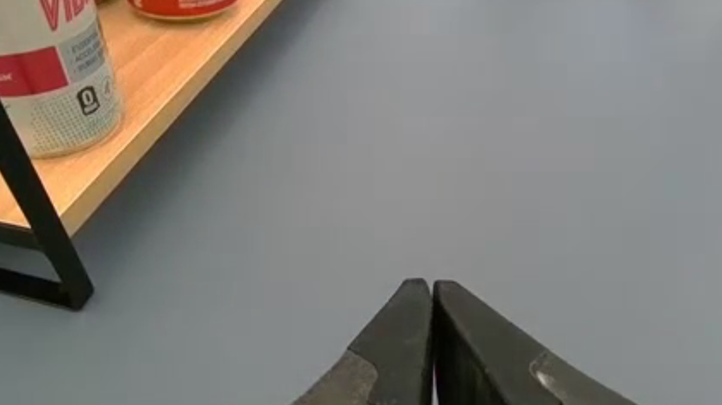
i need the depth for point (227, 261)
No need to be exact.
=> 25 centimeters
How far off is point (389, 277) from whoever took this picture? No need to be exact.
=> 25 centimeters
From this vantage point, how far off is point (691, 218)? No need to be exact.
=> 29 centimeters
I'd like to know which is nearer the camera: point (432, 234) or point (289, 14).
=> point (432, 234)
